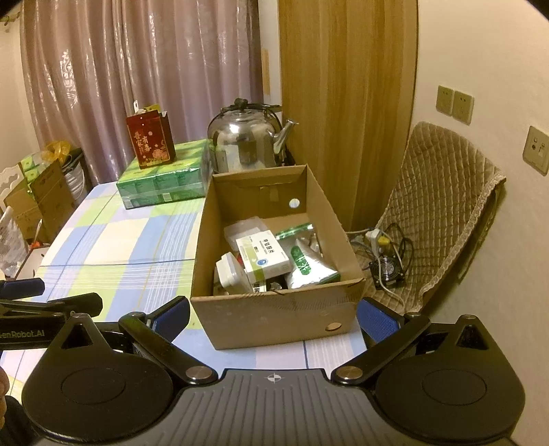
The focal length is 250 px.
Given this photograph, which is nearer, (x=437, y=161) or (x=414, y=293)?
(x=437, y=161)

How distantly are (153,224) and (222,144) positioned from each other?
299 millimetres

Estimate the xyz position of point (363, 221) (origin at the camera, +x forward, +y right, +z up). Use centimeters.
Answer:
(111.8, 40.8, 7.9)

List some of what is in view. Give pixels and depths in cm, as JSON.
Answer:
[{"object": "steel kettle", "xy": [245, 144], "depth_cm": 69.5}]

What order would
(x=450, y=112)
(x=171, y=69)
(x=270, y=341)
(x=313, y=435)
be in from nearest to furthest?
(x=313, y=435) < (x=270, y=341) < (x=450, y=112) < (x=171, y=69)

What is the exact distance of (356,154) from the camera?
0.903m

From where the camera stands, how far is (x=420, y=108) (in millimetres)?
741

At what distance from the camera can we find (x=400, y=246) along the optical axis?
0.883m

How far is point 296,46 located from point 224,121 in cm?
33.7

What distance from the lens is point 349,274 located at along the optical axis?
0.347 metres

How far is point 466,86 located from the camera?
485mm

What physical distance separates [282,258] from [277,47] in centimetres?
70.5

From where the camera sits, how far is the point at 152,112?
574 millimetres

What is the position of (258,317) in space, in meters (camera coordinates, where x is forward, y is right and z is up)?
(0.315, -0.018, -0.100)

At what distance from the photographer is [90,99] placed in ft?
3.989

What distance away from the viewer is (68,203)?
1.250 meters

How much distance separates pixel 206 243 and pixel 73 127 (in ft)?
5.875

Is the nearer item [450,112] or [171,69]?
[450,112]
